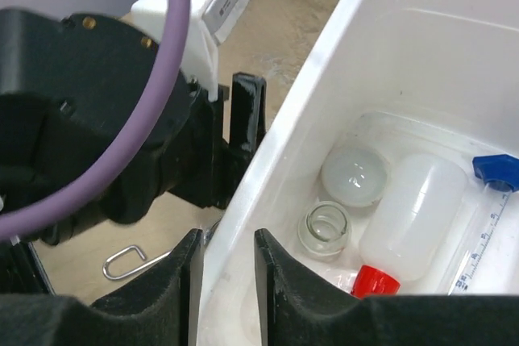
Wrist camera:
If you were moving the round dish at (x=354, y=173) instead, would you move it left or right, as the camera sees it, to put it dead centre?
left
Would shifting the gripper to the left, as the camera sees it, shrink its sideways misalignment with the blue-ended tube?
no
